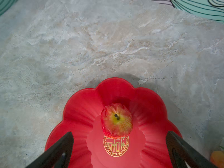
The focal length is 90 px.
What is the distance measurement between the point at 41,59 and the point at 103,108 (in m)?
0.24

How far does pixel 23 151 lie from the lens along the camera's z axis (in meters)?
0.24

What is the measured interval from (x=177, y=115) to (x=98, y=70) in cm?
23.9

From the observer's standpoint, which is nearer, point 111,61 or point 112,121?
point 112,121

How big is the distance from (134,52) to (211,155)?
291mm

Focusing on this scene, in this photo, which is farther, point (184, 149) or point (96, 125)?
point (96, 125)

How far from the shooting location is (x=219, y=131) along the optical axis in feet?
0.68

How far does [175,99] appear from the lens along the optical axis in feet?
0.78

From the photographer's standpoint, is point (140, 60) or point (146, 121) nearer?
point (146, 121)

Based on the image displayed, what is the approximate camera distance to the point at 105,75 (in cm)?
27.5

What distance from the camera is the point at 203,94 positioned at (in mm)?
235

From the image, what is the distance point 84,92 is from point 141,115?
14.2 cm

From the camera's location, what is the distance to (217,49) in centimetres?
27.0

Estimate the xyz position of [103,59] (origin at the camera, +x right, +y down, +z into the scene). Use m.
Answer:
(-0.025, -0.069, 0.291)

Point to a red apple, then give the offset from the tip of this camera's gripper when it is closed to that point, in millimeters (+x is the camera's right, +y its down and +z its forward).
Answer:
[116, 120], offset (2, 14, 78)

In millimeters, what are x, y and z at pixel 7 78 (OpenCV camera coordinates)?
(-299, -14, 299)

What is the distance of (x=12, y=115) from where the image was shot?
26.5 centimetres

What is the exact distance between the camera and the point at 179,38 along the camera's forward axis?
29.3cm
